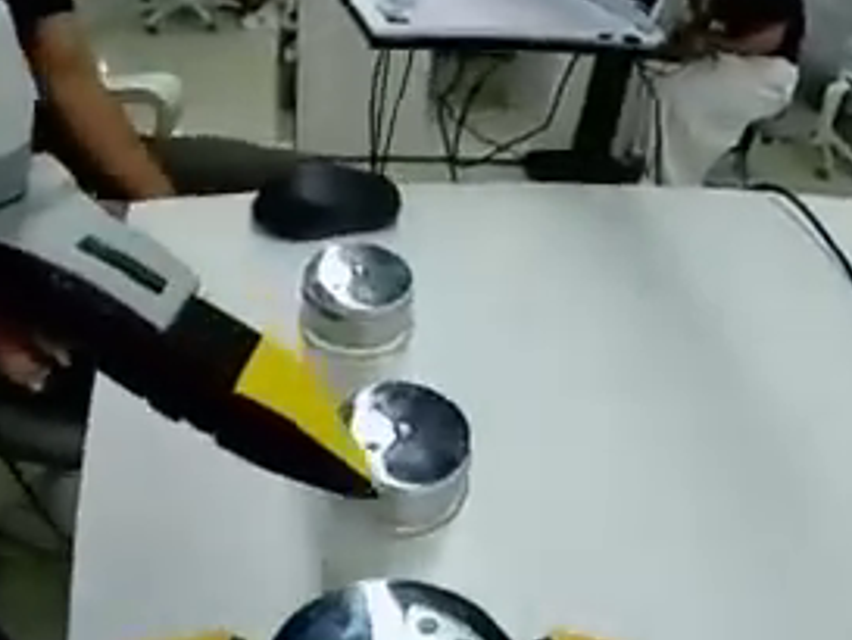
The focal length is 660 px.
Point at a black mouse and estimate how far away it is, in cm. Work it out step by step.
Pixel: (323, 201)
Opposite edges: (254, 199), (397, 199)
Size in the image = 397 - 254 = 143 px
True size ~ 9.9 cm
Distance = focal length * true size / size in the image = 660 * 9.9 / 143 = 45.7 cm
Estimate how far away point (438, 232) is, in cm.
44.8
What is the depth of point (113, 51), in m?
2.84
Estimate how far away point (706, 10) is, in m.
1.57
